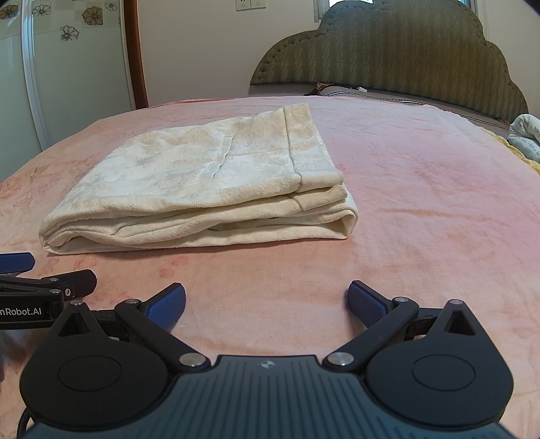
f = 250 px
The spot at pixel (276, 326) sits 13 cm from the camera.
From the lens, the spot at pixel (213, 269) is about 16 cm away.
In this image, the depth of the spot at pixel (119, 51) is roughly 104 cm.
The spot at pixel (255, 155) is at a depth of 25 cm.
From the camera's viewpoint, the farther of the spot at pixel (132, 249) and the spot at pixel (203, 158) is the spot at pixel (203, 158).
